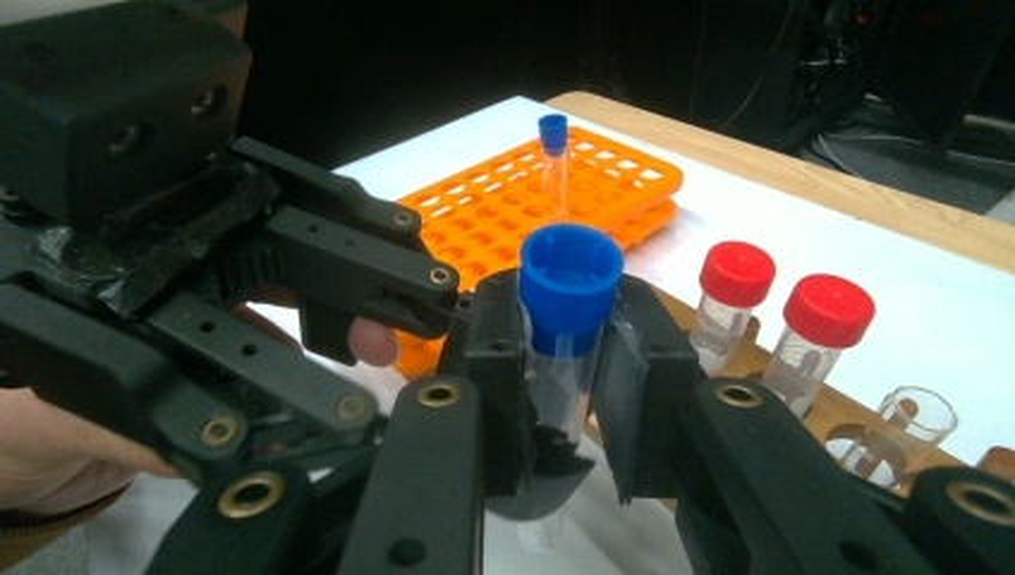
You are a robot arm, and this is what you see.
Is it false that the blue cap at x=573, y=257 is closer to the camera than the red cap at x=738, y=269? Answer: no
Reading the picture like a line of English text, which of the blue cap at x=573, y=257 or the red cap at x=738, y=269 would you reach first? Answer: the blue cap
If the blue cap at x=573, y=257 started tipping sideways toward the red cap at x=738, y=269, which side of the blue cap at x=573, y=257, left or right as the camera sees it, would need a brace? Answer: right
In a depth visualization where nearer surfaces are drawn brighter, which would appear brighter, the red cap at x=738, y=269 or the blue cap at x=573, y=257? Answer: the blue cap
